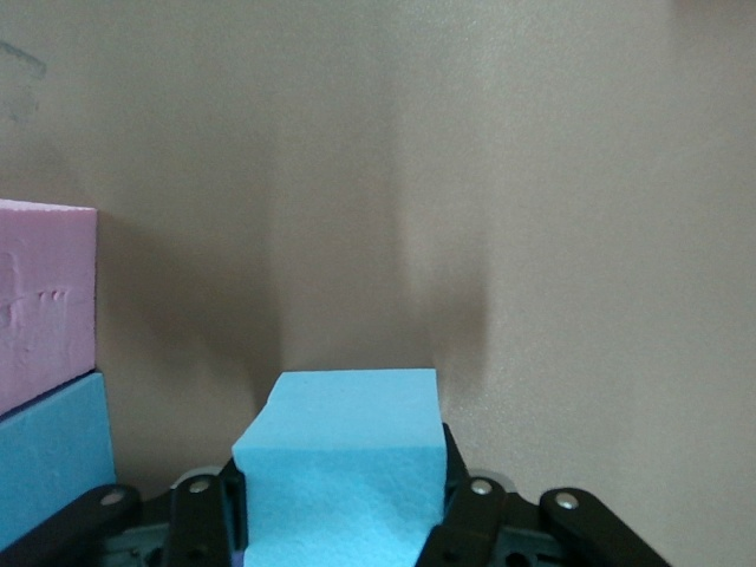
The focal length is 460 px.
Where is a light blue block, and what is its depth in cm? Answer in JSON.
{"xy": [344, 454], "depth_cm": 11.8}
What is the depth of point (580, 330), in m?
0.169
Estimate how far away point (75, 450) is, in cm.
16.4
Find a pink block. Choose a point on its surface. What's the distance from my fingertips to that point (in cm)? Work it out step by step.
Where the fingertips would meet: pixel (353, 461), depth ≈ 16.4 cm
Pink block: pixel (41, 301), depth ≈ 14.8 cm
Forward = object depth − fingertip depth = 14.8 − 16.4 = -1.6 cm
Right of the fingertips ≈ -10.1 cm
Down from the fingertips ≈ -5.8 cm
Straight-line distance = √(forward² + right² + down²) = √((-1.6)² + (-10.1)² + (-5.8)²) = 11.8 cm
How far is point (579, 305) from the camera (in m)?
0.167
